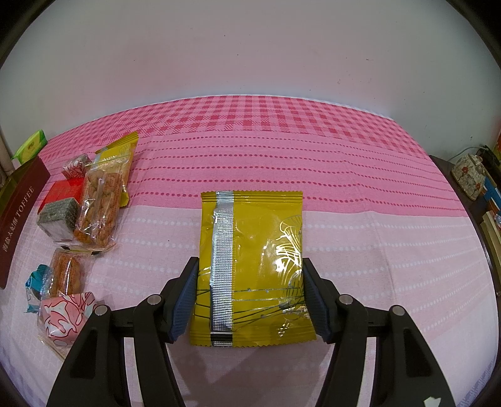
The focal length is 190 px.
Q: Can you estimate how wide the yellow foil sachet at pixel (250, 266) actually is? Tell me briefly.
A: About 57 mm across.
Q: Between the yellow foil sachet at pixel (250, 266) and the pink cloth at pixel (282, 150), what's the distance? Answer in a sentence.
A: It comes to 148 mm.
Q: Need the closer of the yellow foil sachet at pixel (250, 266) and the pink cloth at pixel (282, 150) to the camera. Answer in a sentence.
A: The nearer one is the yellow foil sachet.
